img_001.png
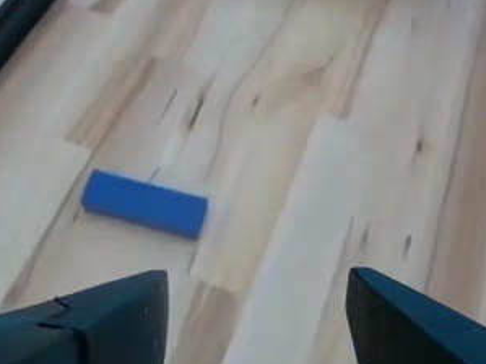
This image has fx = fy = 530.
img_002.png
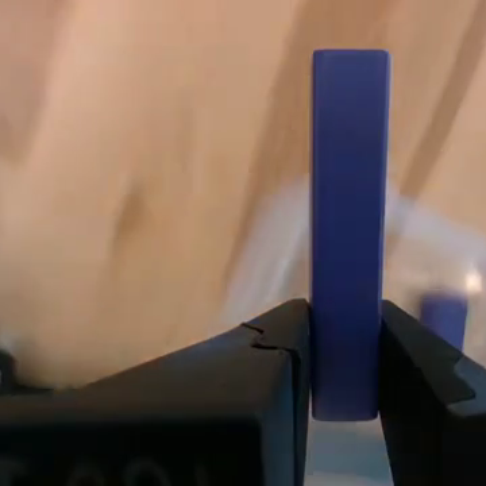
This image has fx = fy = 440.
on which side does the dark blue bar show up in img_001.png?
left

